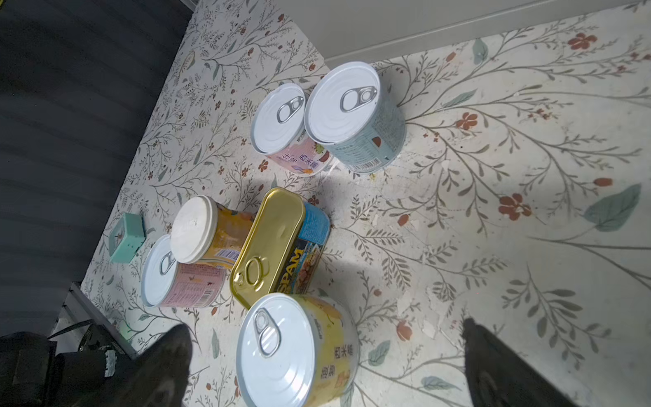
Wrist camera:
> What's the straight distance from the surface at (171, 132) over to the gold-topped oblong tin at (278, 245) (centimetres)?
44.9
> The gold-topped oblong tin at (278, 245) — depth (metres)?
0.246
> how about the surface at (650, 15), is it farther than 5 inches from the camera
Yes.
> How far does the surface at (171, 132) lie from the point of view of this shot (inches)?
22.1
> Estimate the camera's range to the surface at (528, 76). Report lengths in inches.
8.2
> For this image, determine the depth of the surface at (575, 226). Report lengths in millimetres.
172
